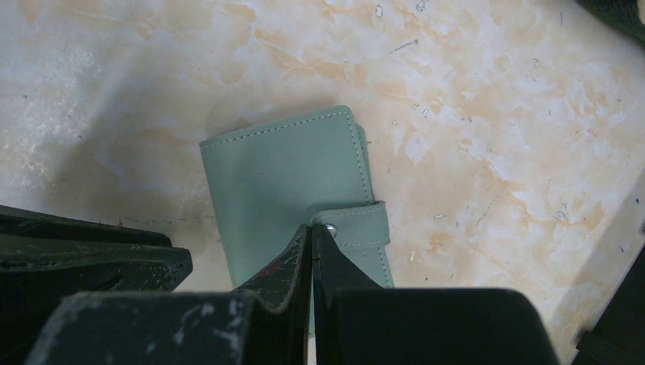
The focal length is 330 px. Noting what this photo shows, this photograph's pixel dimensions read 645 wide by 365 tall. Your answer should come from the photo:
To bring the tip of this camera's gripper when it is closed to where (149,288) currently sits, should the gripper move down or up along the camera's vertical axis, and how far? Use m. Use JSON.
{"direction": "down", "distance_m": 0.019}

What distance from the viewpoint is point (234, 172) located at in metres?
0.151

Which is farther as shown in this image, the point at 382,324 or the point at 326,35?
the point at 326,35

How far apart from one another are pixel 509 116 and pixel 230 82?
6.23 inches

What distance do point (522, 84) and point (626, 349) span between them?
0.175m

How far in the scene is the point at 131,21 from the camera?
0.478ft

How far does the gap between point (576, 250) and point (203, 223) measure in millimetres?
231

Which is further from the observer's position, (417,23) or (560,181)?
(560,181)

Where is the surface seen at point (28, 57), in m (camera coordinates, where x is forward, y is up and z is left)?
(0.138, 0.054, 0.125)

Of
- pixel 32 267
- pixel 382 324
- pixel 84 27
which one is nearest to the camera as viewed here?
pixel 382 324

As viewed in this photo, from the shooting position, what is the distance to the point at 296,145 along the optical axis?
0.150 m

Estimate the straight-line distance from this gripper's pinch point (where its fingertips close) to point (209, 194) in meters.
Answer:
0.054

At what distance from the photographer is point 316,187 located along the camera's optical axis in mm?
154

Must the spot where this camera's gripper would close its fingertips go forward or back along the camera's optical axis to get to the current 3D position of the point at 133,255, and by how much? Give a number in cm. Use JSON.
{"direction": "back", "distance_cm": 3.6}

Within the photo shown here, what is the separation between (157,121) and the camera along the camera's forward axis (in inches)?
5.97

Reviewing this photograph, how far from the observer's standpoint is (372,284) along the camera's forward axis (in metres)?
0.082

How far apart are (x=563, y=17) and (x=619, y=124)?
0.079m

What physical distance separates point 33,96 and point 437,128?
19.3 centimetres

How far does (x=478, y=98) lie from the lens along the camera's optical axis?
18.7 centimetres

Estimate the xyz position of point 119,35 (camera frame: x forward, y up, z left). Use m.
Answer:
(0.145, 0.067, 0.091)

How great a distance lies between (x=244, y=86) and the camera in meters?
0.159

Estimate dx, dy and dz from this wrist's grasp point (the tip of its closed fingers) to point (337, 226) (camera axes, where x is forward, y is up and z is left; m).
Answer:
(0.008, 0.001, -0.011)

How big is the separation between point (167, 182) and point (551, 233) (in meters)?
0.227

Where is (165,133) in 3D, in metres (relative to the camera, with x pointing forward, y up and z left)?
(0.153, 0.024, 0.073)

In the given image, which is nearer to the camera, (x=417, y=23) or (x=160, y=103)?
(x=160, y=103)

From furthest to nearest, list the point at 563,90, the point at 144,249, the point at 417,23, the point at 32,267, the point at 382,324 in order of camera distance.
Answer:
1. the point at 563,90
2. the point at 417,23
3. the point at 144,249
4. the point at 32,267
5. the point at 382,324

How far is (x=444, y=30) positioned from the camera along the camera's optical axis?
178 mm
